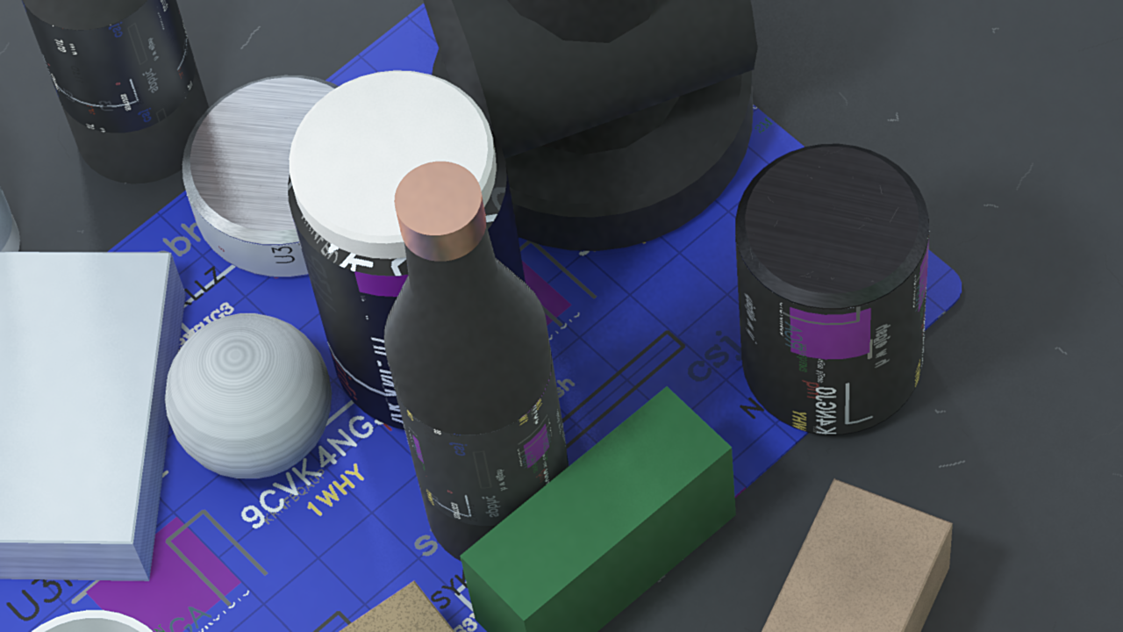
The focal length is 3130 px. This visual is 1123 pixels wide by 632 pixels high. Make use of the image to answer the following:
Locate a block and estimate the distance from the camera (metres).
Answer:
(604, 525), 1.194 metres

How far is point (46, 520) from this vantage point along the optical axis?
1239 millimetres

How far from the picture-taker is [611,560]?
1197 mm

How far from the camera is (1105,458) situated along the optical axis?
49.56 inches

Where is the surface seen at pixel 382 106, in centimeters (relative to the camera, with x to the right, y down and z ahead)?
(-6.8, -7.9, 118.7)

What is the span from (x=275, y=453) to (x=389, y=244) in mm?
126

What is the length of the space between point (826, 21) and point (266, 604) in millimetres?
360

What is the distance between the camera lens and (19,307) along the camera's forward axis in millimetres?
1289

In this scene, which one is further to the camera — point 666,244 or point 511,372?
point 666,244

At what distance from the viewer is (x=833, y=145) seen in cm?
121.3

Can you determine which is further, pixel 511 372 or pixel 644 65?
pixel 644 65

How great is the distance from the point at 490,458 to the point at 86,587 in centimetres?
19.7

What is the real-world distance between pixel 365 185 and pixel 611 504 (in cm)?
15.5

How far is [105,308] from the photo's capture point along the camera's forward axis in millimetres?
1286

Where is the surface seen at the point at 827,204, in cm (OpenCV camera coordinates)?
(10.2, -4.3, 119.8)

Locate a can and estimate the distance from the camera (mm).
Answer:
[832,287], 1179 mm

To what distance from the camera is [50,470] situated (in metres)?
1.250

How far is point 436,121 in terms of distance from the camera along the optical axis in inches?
46.51
